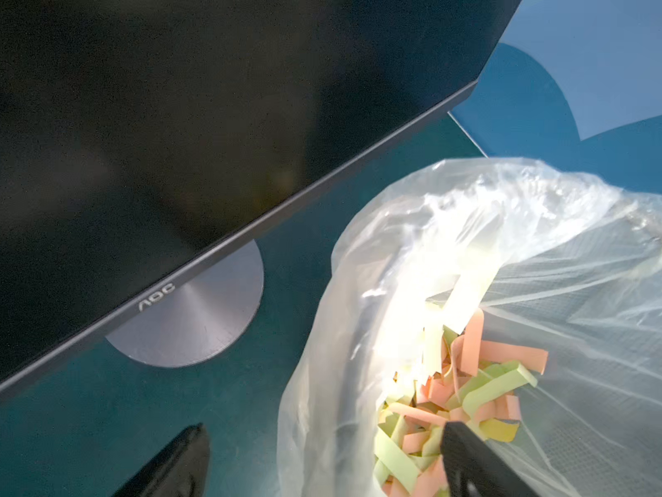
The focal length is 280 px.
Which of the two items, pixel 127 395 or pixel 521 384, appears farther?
pixel 127 395

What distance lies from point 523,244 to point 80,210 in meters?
0.21

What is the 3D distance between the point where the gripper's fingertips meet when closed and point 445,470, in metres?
0.04

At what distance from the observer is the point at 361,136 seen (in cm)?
18.5

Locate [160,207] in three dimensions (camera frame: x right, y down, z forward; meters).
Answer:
(-0.073, -0.016, 0.118)

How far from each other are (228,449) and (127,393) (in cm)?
12.6

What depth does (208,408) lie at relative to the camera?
308mm

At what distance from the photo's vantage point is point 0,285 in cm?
9.6

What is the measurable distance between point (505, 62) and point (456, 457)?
60.6 centimetres

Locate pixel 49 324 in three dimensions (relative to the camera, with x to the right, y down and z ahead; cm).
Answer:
(-12.8, 3.2, 12.3)

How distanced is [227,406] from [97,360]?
0.495 ft

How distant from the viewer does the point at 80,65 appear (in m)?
0.07

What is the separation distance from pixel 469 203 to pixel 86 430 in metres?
0.41

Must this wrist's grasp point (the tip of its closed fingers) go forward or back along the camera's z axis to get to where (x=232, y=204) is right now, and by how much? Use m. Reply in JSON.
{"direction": "forward", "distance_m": 0.056}

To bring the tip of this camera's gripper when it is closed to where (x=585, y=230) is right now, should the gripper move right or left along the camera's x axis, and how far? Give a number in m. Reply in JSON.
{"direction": "right", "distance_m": 0.147}

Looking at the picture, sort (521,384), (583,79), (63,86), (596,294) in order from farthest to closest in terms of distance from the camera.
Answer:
(583,79) → (521,384) → (596,294) → (63,86)

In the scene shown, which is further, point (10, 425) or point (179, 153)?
point (10, 425)

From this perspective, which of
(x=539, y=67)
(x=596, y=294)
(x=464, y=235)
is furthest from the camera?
(x=539, y=67)

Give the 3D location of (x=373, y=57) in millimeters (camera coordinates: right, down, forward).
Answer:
(20, -85, 138)

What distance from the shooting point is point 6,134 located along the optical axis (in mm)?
72

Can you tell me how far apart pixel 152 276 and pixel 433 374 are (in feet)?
0.90

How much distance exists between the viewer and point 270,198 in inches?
6.62

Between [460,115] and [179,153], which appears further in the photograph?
[460,115]

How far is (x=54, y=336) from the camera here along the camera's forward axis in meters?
0.13

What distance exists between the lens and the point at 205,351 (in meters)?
0.32

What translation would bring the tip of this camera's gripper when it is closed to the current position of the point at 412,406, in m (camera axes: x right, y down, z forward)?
(0.086, 0.098, 0.189)

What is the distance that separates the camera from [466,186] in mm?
137
